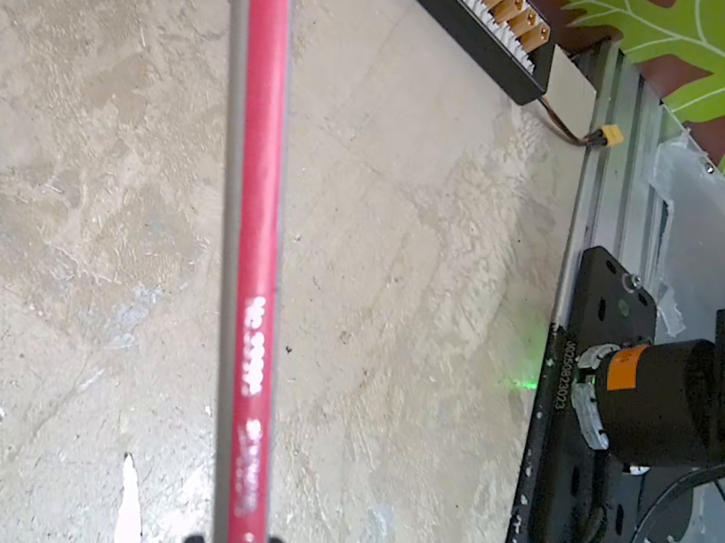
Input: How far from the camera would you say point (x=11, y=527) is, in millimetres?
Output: 185 mm.
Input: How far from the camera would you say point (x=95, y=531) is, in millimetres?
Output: 204 mm.
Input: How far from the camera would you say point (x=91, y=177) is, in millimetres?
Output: 228 mm.
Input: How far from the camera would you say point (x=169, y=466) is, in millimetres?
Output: 227 mm.
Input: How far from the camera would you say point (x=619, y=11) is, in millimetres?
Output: 543 mm.
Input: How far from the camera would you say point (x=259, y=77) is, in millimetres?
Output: 65 mm.
